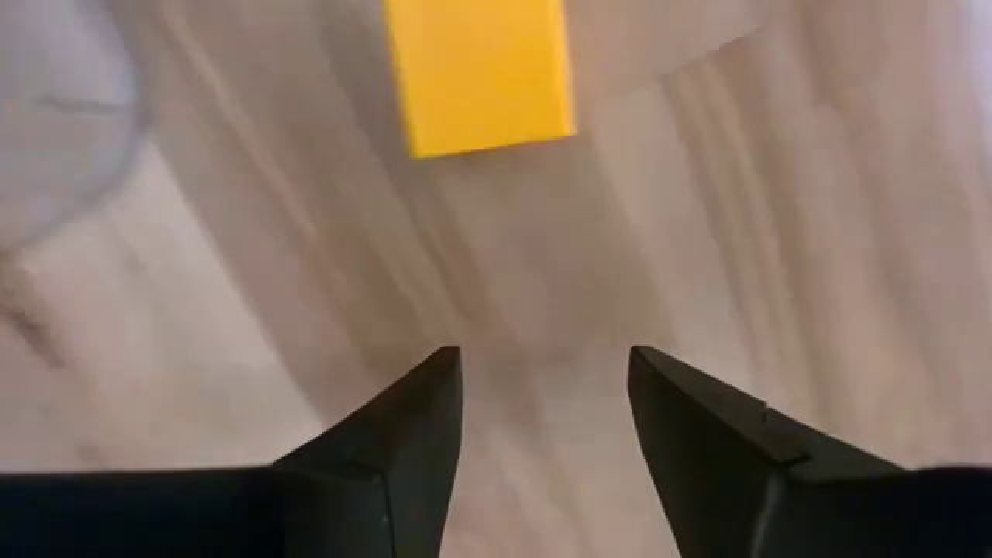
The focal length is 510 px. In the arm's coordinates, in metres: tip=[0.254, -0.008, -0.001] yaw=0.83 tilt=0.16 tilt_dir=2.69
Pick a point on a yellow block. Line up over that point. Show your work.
Yellow block: at (481, 48)
Spot straight below the gripper: (553, 350)
Offset right in the picture ≈ -0.015 m
Offset up in the picture ≈ 0.062 m
Picture right, in the arm's axes = (cos(yaw), sin(yaw)) = (cos(0.83), sin(0.83)) = (0.675, 0.738)
Picture up, in the arm's axes = (-sin(yaw), cos(yaw)) = (-0.738, 0.675)
Move = offset right · picture right + offset up · picture up = -0.015 · (0.675, 0.738) + 0.062 · (-0.738, 0.675) = (-0.056, 0.031) m
Target = tip + move = (0.254, -0.008) + (-0.056, 0.031) = (0.198, 0.023) m
Distance to move = √((-0.056)² + 0.031²) = 0.064 m
Lined up already (within 0.02 m)? 0.064 ≥ 0.02, so no
